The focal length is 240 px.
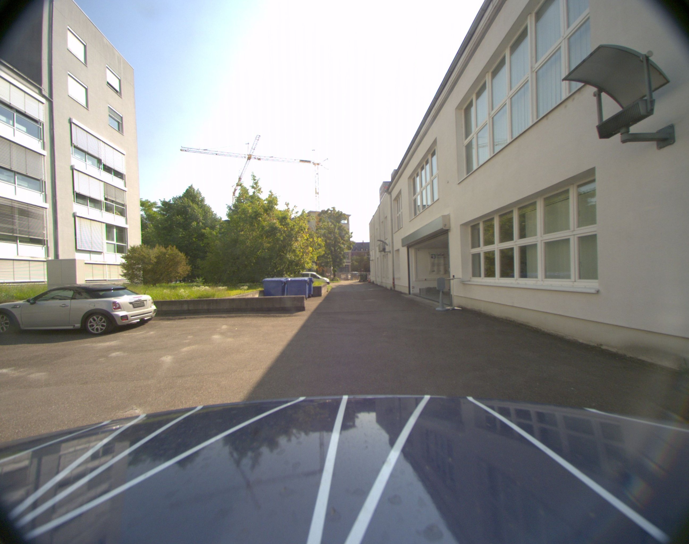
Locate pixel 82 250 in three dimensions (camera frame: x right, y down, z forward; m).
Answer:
(-17.60, -1.65, 16.17)

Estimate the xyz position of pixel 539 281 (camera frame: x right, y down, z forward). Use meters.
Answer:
(4.60, 0.15, 5.74)

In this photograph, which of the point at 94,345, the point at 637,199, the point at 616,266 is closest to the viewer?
the point at 637,199

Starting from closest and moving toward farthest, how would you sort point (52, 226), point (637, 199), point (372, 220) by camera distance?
point (637, 199)
point (52, 226)
point (372, 220)

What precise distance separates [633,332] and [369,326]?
5.20m

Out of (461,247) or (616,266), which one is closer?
(616,266)

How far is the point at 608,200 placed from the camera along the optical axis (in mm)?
3892

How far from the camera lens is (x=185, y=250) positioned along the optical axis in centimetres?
2982

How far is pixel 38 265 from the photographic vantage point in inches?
535

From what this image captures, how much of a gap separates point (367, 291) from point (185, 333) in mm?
15361

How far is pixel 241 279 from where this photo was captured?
1778cm

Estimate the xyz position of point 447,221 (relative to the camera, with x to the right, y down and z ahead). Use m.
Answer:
(4.08, -2.14, 9.68)

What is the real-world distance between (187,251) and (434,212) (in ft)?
98.7

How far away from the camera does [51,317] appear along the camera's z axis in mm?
6503

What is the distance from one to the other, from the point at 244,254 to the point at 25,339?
37.1ft

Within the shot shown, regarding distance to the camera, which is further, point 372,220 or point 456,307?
point 372,220

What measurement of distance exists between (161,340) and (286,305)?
3.83 metres

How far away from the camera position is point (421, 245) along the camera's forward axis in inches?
563

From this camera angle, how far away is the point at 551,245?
17.6 ft

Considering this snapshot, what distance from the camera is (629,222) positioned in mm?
3609

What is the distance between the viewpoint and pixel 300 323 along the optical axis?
799cm

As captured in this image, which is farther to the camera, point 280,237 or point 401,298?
point 280,237

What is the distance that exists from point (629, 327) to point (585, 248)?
193 centimetres
